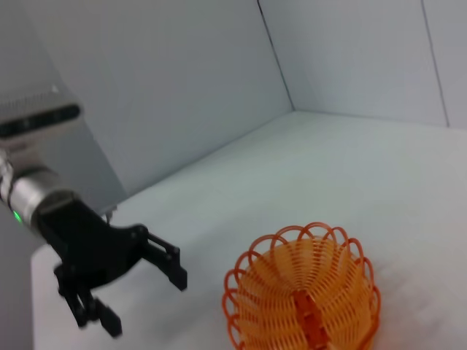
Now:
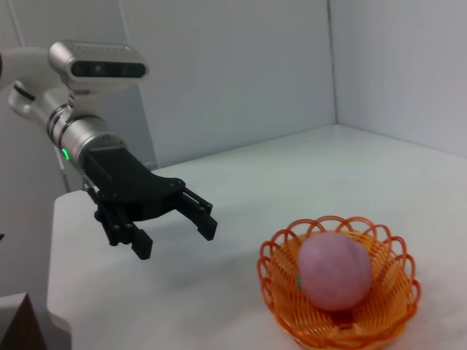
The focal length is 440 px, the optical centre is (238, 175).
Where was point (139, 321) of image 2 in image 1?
out of view
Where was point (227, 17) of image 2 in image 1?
[155, 33]
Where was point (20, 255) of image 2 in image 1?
[12, 318]
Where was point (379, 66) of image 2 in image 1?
[316, 47]
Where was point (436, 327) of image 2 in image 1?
[409, 326]
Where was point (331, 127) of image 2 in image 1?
[288, 115]
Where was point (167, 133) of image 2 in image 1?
[126, 163]
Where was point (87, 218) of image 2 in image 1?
hidden
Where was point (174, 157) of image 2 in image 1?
[139, 184]
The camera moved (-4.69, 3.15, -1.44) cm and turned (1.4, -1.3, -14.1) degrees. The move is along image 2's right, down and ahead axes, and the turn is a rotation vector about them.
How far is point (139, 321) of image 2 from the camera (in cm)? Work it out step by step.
Match in image 1: out of view, so can't triangulate
Depth ≈ 39.9 cm
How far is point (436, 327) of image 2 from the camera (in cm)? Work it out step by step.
Match in image 1: (409, 326)
Lens distortion: small
Without the rotation = (409, 326) rotated by (-1.4, 1.3, 14.1) degrees = (378, 378)
Parallax in x = 378 - 436 = -58 px
Pixels from centre = 378 - 238 = 140 px
Depth = (focal length · move right - pixels from centre · move ahead) / parallax = (440 · (-4.69) - 140 · (-1.44)) / (-58) = (-2063.6 - (-201.6)) / (-58) = -1862 / (-58) = 32.1 cm
